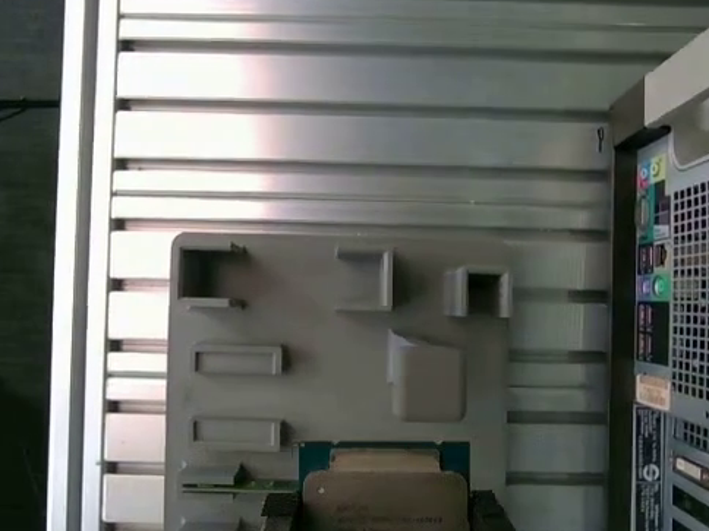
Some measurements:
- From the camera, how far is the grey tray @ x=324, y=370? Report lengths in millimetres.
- 370 mm
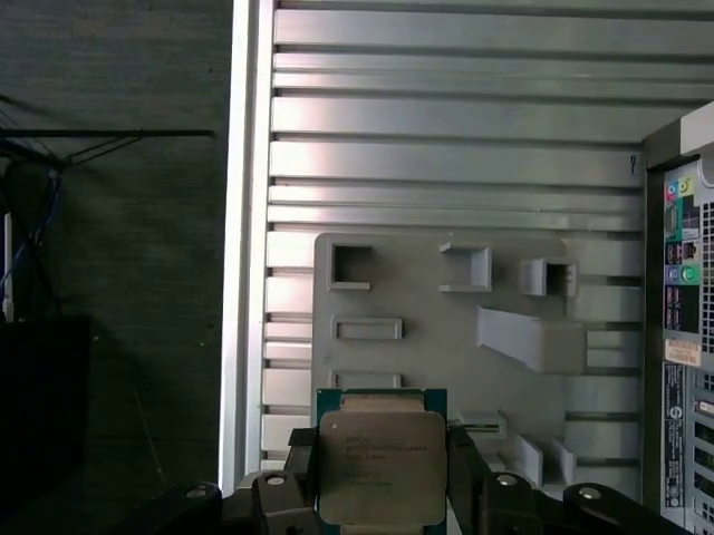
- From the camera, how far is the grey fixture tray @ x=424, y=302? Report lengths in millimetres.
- 379 mm
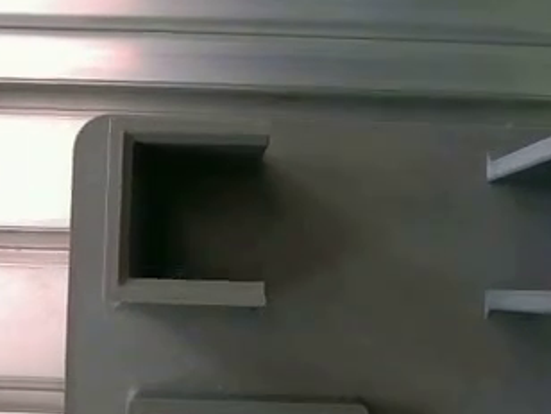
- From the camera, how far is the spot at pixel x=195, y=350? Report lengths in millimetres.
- 179 mm
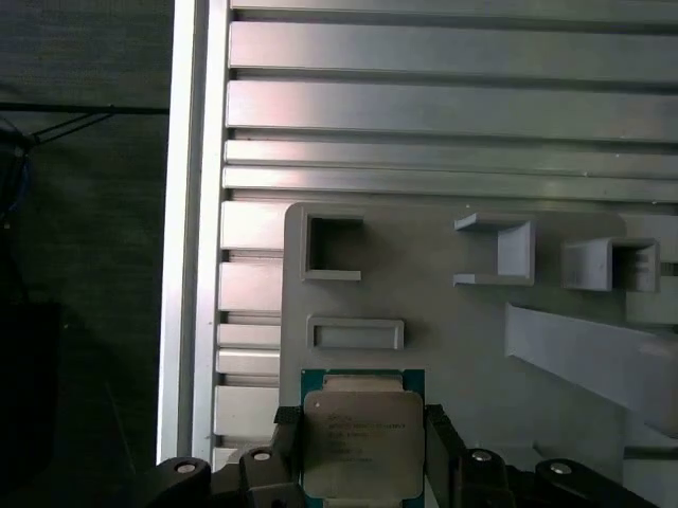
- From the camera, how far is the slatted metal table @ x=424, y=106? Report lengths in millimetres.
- 274 mm
